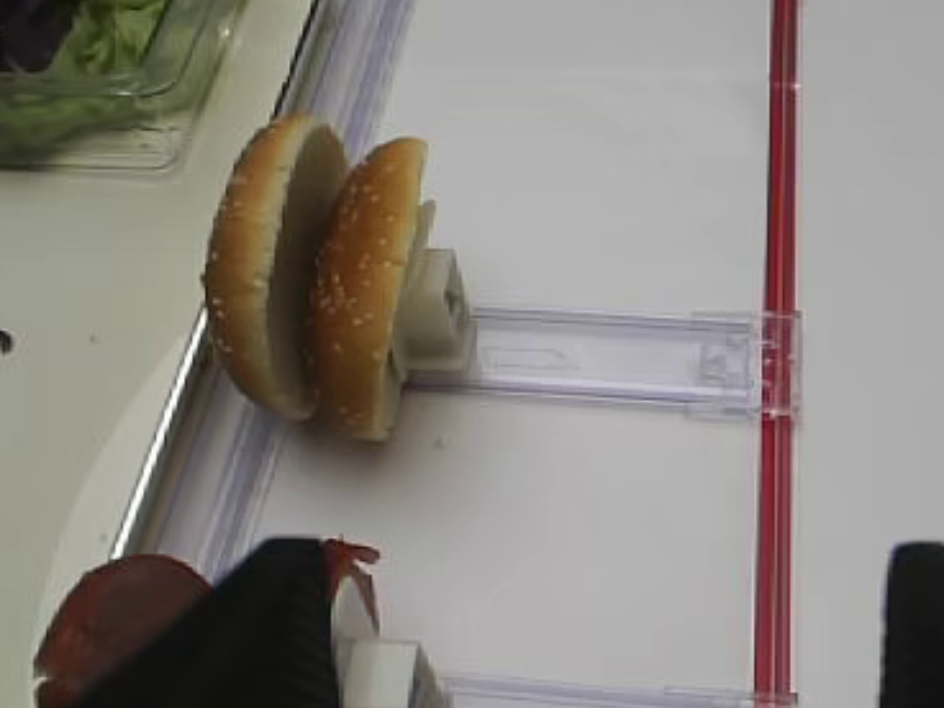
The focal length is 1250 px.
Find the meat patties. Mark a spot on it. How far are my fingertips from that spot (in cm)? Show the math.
Where the fingertips would meet: at (607, 636), depth ≈ 11.9 cm
Meat patties: at (129, 622), depth ≈ 31.0 cm
Forward = object depth - fingertip depth = 31.0 - 11.9 = 19.1 cm
Right of the fingertips ≈ -11.8 cm
Down from the fingertips ≈ 4.9 cm
Total distance = √(forward² + right² + down²) = √(19.1² + (-11.8)² + 4.9²) = 23.0 cm
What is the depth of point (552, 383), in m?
0.410
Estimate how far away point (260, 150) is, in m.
0.349
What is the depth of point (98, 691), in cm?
8.9
